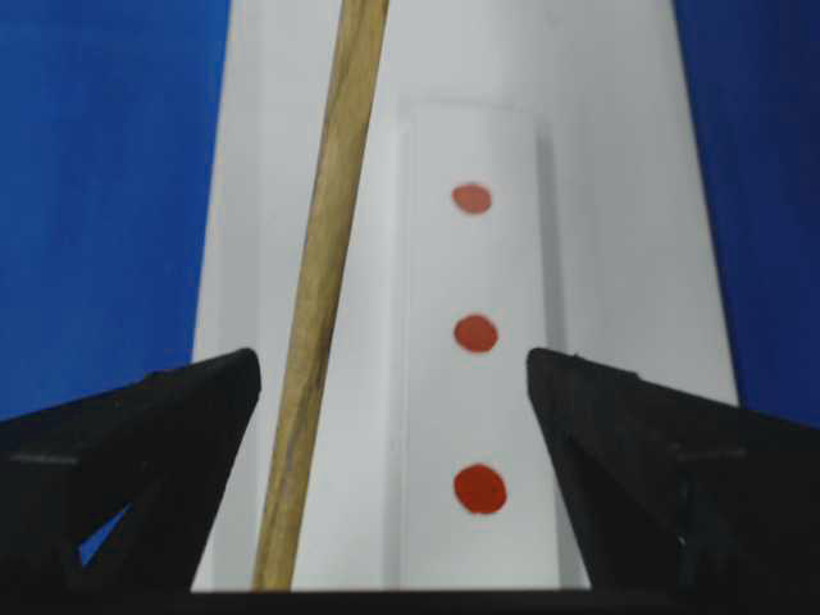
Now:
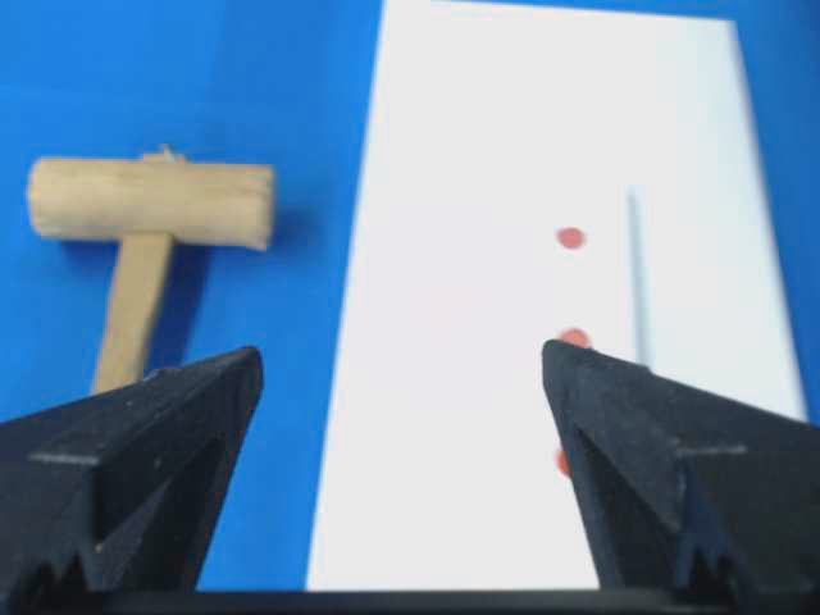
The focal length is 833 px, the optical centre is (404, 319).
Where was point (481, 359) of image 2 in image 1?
[366, 353]
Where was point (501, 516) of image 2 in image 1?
[390, 548]
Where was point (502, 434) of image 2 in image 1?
[392, 447]
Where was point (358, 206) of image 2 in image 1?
[217, 164]
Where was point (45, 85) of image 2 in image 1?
out of view
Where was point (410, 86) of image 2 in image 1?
[281, 7]
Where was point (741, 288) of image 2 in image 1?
[668, 255]
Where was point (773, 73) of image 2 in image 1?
out of view
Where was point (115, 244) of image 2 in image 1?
out of view
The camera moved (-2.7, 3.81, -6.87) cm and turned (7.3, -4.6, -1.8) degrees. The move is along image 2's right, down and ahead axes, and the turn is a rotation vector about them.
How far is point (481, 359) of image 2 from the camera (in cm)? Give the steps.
Match in image 1: (366, 353)
Lens distortion: small
With the camera's turn undone = (366, 353) rotated by (-7.3, 4.6, 1.8) degrees = (430, 460)
Parallax in y = 460 - 359 = 101 px
Pixels from centre = 460 - 319 = 141 px
Depth = (focal length * move down - pixels from centre * move ahead) / parallax = (833 * 3.81 - 141 * (-6.87)) / 101 = (3173.73 - (-968.67)) / 101 = 4142.4 / 101 = 41.0 cm
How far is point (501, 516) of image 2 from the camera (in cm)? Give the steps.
Match in image 1: (390, 548)
Lens distortion: small
With the camera's turn undone = (390, 548) rotated by (-7.3, 4.6, 1.8) degrees = (449, 668)
Parallax in y = 668 - 516 = 152 px
Pixels from centre = 668 - 319 = 349 px
Depth = (focal length * move down - pixels from centre * move ahead) / parallax = (833 * 3.81 - 349 * (-6.87)) / 152 = (3173.73 - (-2397.63)) / 152 = 5571.36 / 152 = 36.7 cm
